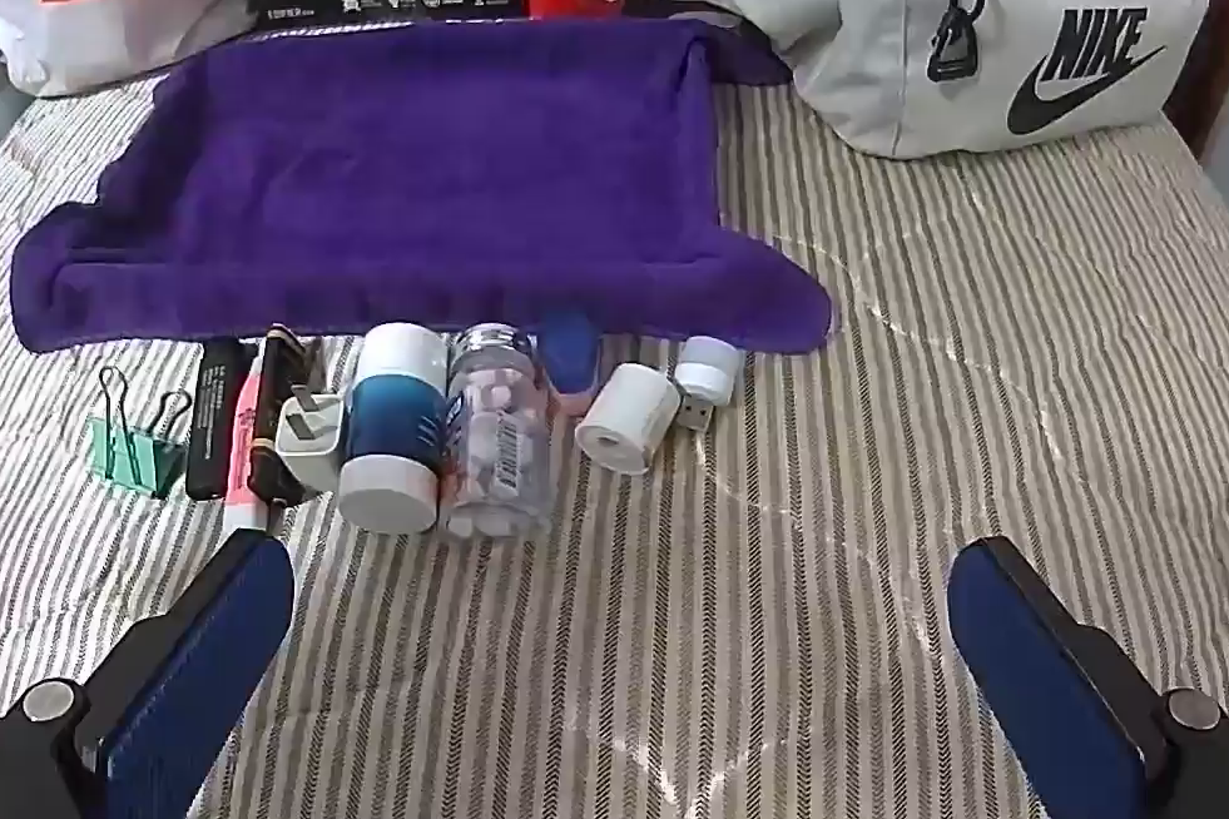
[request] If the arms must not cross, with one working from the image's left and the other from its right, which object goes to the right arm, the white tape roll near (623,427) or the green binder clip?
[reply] The white tape roll
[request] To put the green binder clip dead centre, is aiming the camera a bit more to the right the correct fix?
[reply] No
